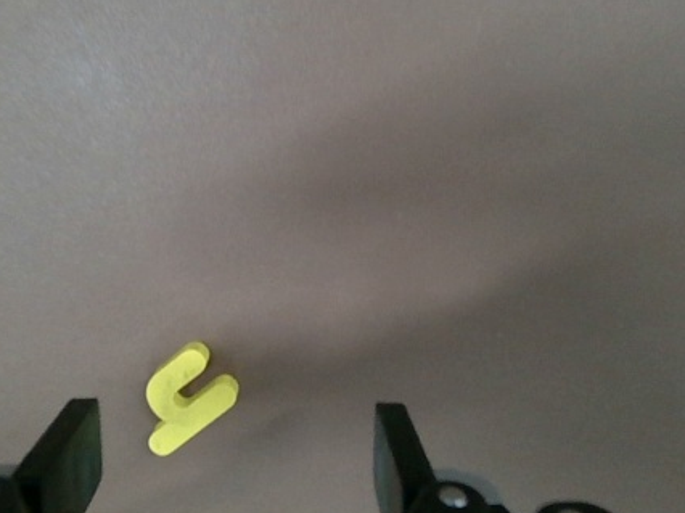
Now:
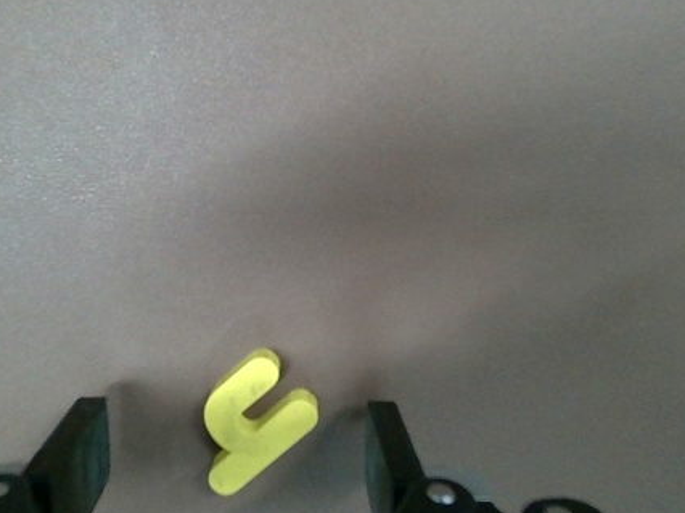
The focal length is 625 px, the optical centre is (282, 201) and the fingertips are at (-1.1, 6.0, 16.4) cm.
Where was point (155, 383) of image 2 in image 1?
[109, 366]
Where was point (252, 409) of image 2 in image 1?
[185, 389]
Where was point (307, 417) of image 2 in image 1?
[228, 397]
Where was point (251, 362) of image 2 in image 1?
[185, 353]
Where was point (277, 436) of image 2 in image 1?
[203, 411]
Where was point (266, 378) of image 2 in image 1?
[196, 366]
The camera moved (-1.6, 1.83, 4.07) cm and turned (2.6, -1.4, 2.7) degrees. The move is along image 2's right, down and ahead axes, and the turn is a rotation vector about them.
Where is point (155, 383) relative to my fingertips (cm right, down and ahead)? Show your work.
In image 1: (109, 366)
Lens distortion: small
Corrected for the turn = (109, 366) rotated by (-2.6, 1.4, -2.7) degrees = (132, 403)
Shift in x = 132 - 155 = -23 px
Pixels from centre = 132 - 282 = -150 px
Depth = (focal length × move right - pixels from centre × move ahead) / shift = (625 × (-1.6) - (-150) × 4.07) / (-23) = (-1000 - (-610.5)) / (-23) = -389.5 / (-23) = 16.9 cm
Right of the camera = (x - centre x) × depth / focal length = (155 - 282) × 16.9 / 625 = -3.4 cm
Down from the camera = (y - centre y) × depth / focal length = (383 - 201) × 16.9 / 625 = 4.9 cm
From the fingertips = (right, down, depth) - fingertips = (-3.4, 4.9, 16.9) - (-1.1, 6.0, 16.4) = (-2.3, -1.1, 0.5) cm
Is that point where the fingertips would close? maybe
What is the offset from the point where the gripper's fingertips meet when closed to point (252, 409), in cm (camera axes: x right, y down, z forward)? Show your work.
In image 1: (185, 389)
Lens distortion: small
Corrected for the turn = (185, 389) rotated by (-2.6, 1.4, -2.7) degrees = (209, 424)
Shift in x = 209 - 252 = -43 px
Pixels from centre = 209 - 282 = -73 px
Depth = (focal length × move right - pixels from centre × move ahead) / shift = (625 × (-1.6) - (-73) × 4.07) / (-43) = (-1000 - (-297.11)) / (-43) = -702.89 / (-43) = 16.3 cm
Right of the camera = (x - centre x) × depth / focal length = (252 - 282) × 16.3 / 625 = -0.8 cm
Down from the camera = (y - centre y) × depth / focal length = (409 - 201) × 16.3 / 625 = 5.4 cm
From the fingertips = (right, down, depth) - fingertips = (-0.8, 5.4, 16.3) - (-1.1, 6.0, 16.4) = (0.3, -0.6, -0.1) cm
Is that point where the fingertips would close? yes
